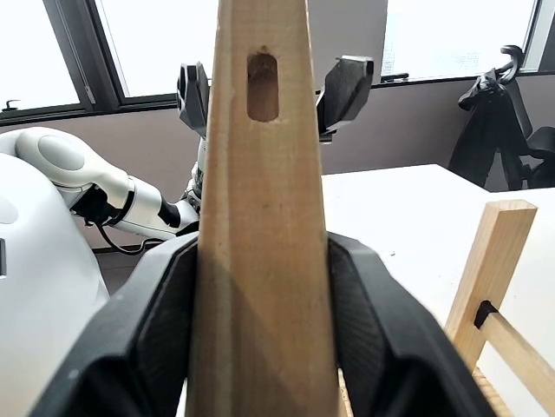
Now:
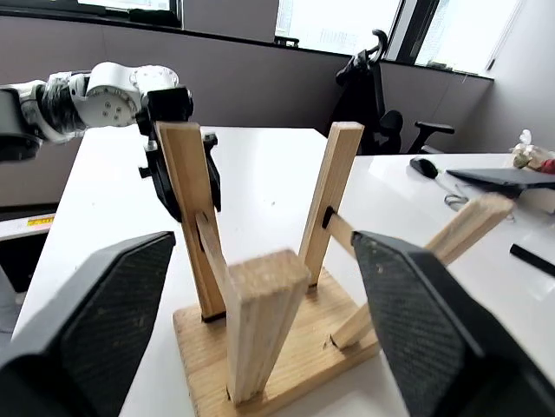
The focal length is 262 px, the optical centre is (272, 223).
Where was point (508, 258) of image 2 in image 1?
out of view
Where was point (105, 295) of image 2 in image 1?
on the gripper
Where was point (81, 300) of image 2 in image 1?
on the gripper
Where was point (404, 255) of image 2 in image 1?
on the gripper
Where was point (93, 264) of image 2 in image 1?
on the gripper
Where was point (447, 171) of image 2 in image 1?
out of view
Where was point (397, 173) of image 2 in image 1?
out of view
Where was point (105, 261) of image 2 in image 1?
on the gripper
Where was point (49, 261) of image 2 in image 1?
hidden
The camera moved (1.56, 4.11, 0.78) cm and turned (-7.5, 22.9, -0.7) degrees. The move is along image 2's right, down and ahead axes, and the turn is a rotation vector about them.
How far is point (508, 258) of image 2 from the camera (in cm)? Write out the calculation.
Match in image 1: out of view, so can't triangulate
Depth by eye ≈ 53.9 cm
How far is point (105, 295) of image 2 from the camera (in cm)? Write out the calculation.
Match in image 1: it moves with the camera, so can't triangulate
Depth by eye ≈ 6.2 cm
